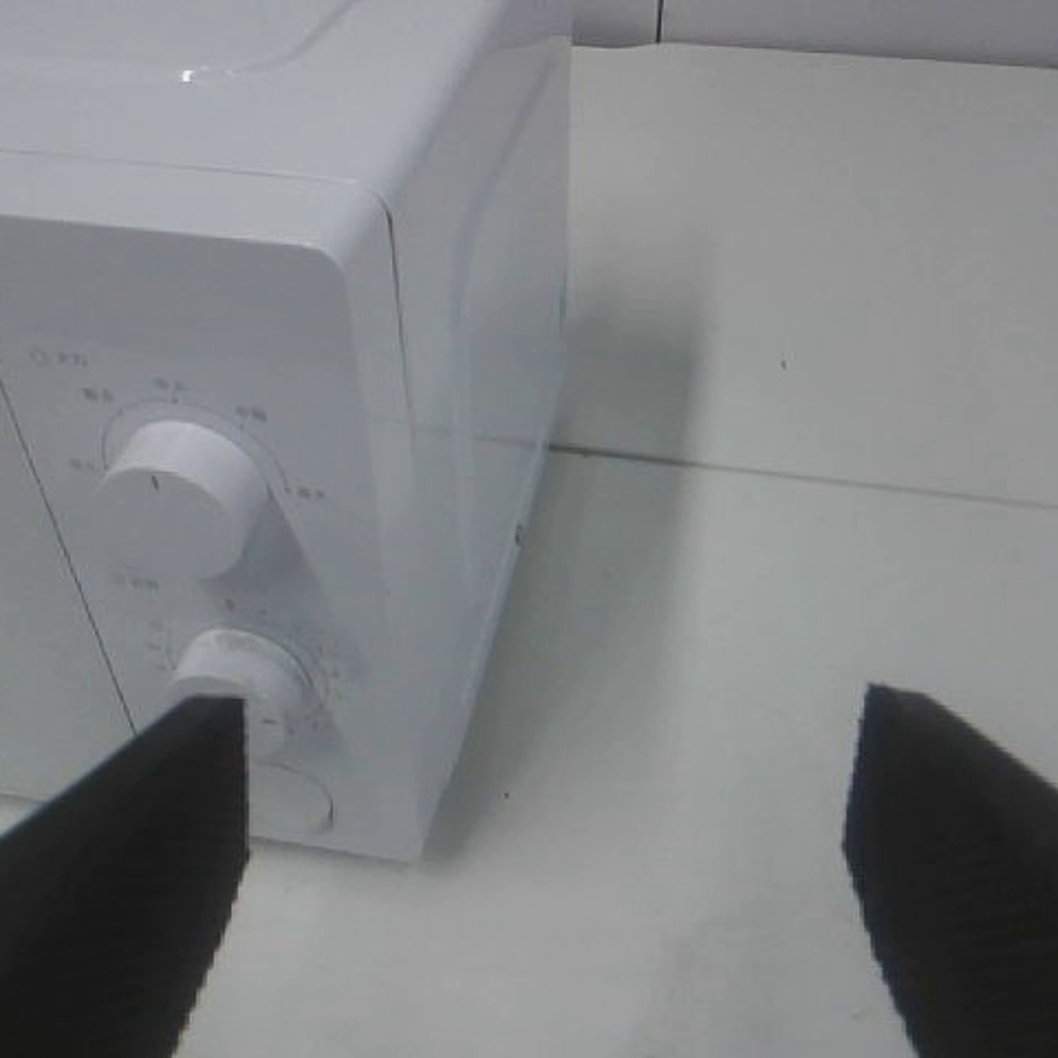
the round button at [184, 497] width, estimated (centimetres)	3.6
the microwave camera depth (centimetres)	24.0
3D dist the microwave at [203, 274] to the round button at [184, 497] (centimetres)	5.4
